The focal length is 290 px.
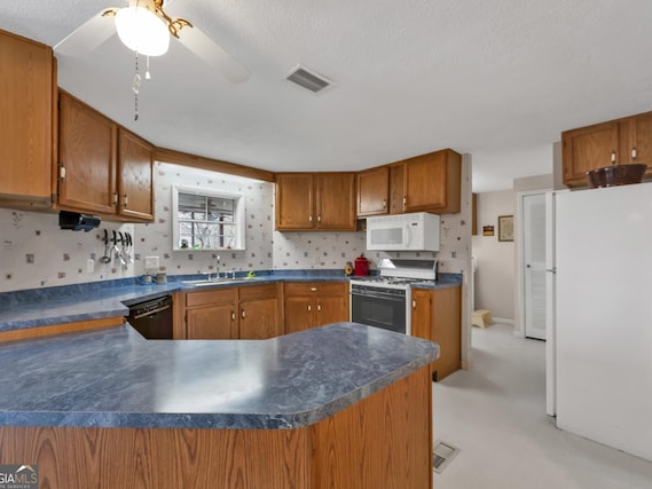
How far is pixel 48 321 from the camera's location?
148 centimetres

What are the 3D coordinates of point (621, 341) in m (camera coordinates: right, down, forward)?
(1.84, 0.60, 1.77)

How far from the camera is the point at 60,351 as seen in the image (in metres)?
1.17

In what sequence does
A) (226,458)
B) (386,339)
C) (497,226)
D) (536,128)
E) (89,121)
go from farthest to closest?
(497,226), (536,128), (89,121), (386,339), (226,458)

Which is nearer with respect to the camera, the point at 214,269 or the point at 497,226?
the point at 214,269

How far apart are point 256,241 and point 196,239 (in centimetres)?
77

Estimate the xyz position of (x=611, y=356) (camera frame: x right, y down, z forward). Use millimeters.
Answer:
(1806, 708, 1805)

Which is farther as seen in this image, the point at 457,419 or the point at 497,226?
the point at 497,226

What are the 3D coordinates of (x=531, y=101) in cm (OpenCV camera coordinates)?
(145, -101, 203)

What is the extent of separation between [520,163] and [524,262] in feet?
4.99

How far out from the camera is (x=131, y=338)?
1342mm

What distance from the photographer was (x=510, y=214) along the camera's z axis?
480cm

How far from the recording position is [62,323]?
4.98ft

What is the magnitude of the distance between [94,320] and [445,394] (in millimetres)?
2697

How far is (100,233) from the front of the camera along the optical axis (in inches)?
106

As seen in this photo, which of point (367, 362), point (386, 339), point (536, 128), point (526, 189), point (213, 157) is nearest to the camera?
point (367, 362)

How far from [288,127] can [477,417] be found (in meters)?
2.78

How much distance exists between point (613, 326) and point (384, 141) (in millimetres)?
2226

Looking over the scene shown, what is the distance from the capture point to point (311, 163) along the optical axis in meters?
3.59

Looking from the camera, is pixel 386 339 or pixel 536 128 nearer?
pixel 386 339

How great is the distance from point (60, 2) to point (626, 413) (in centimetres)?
367

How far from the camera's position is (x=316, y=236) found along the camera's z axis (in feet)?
14.0

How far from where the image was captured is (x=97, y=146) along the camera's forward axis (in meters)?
2.17
